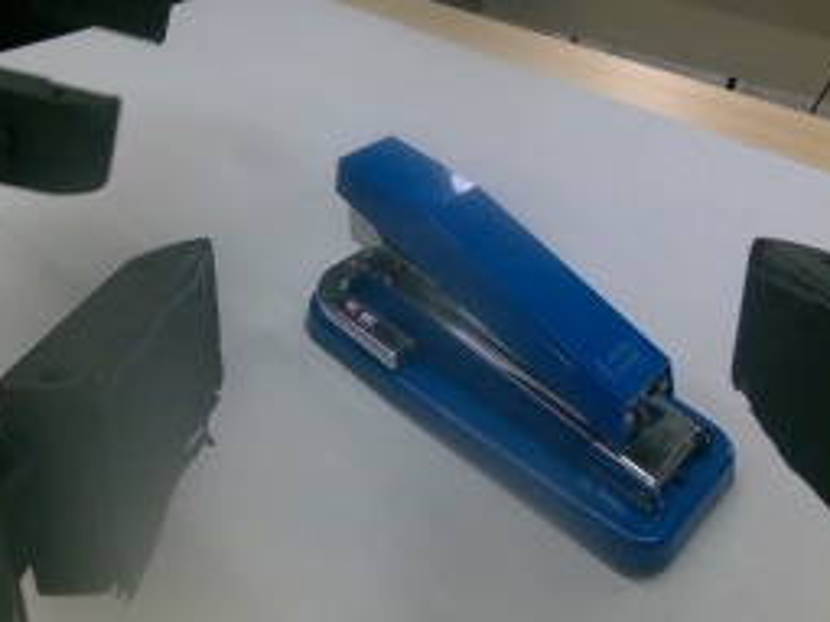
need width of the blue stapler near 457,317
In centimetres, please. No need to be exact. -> Somewhere near 6 cm.
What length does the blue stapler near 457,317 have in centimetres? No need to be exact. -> It comes to about 13 cm.
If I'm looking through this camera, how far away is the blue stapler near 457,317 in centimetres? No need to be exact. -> It's roughly 20 cm from the lens.
